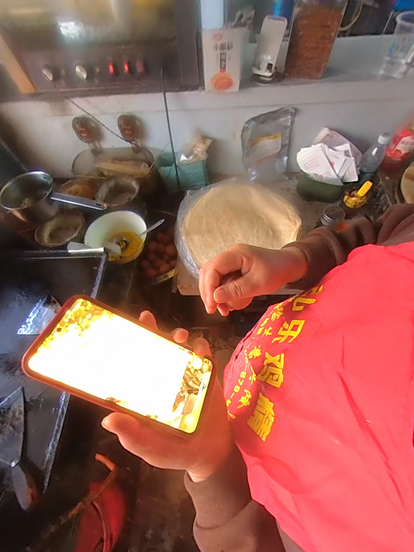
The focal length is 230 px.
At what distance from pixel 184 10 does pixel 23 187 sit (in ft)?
2.227

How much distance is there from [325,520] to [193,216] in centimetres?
75.7

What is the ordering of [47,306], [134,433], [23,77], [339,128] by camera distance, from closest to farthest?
1. [134,433]
2. [47,306]
3. [23,77]
4. [339,128]

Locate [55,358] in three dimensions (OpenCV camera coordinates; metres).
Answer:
(-0.128, 0.070, 0.196)

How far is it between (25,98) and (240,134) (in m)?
0.727

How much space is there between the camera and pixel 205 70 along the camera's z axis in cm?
67.9

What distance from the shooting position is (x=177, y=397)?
224 millimetres

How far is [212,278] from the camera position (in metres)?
0.257

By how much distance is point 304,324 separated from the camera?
26.3cm

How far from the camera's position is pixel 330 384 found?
185 millimetres

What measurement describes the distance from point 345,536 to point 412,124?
97.4 centimetres

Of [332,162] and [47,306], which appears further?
[332,162]

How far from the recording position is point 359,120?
0.802 metres

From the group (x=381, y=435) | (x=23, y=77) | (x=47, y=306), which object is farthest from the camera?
(x=23, y=77)

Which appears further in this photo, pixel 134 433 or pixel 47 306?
pixel 47 306

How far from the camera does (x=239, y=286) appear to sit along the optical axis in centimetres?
25.5

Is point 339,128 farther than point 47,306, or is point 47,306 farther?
point 339,128

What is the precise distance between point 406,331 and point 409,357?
2.3cm

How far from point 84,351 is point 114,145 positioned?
3.006 ft

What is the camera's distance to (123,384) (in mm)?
210

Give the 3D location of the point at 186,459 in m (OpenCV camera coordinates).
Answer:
(-0.019, 0.170, 0.215)

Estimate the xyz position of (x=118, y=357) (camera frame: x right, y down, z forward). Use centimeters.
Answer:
(-8.4, 7.7, 21.9)

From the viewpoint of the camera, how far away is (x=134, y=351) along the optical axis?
22.8 centimetres
